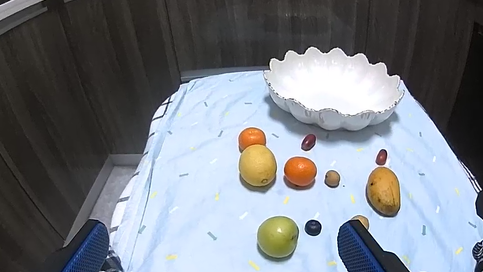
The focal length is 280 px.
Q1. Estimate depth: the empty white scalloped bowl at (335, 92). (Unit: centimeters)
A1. Its depth is about 57.5cm.

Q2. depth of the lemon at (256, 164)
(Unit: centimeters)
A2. About 37.5cm from the camera.

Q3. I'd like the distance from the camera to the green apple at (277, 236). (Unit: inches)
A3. Looks like 11.3in.

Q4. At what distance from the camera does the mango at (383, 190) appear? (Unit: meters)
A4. Close to 0.324m.

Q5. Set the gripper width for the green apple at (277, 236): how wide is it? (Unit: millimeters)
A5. The green apple at (277, 236): about 46mm.

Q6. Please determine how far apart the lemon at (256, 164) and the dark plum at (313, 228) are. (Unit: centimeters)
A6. My estimate is 11.4cm.

